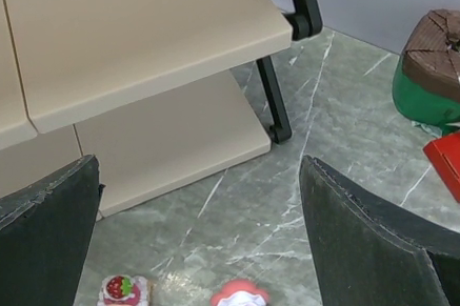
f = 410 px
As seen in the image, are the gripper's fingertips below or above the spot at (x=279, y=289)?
above

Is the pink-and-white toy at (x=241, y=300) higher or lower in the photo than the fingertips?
lower

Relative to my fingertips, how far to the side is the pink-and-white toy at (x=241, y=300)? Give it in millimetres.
right by 33 mm

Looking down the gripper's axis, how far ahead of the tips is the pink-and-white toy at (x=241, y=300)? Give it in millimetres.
38 mm

